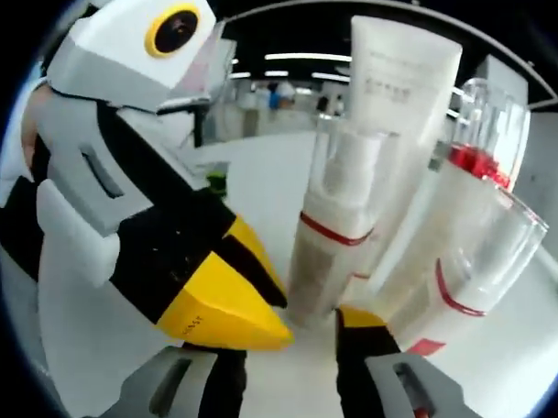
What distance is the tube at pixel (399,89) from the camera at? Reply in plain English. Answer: Roughly 6.5 centimeters from the viewpoint.
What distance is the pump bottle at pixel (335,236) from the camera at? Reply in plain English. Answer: Roughly 6.9 centimeters from the viewpoint.
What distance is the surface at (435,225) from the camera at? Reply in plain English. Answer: Roughly 7.3 centimeters from the viewpoint.
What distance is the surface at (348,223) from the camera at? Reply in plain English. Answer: Roughly 6.5 centimeters from the viewpoint.
